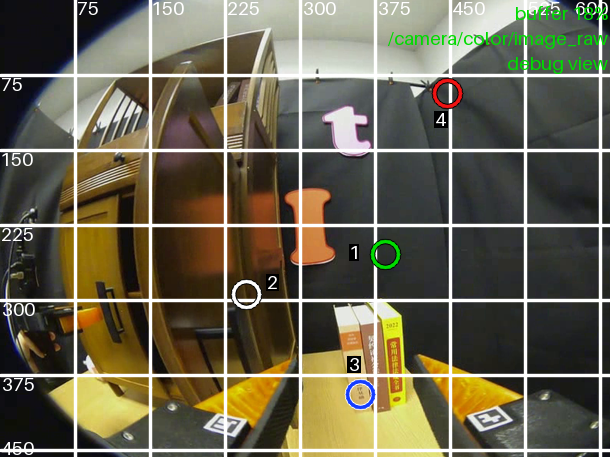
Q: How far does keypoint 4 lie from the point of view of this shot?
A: 35.0 inches.
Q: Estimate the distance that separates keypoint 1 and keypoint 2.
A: 26.9 inches.
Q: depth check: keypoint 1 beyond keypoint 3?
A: Yes.
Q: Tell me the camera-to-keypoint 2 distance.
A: 15.2 inches.
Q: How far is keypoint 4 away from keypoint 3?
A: 55.0 inches.
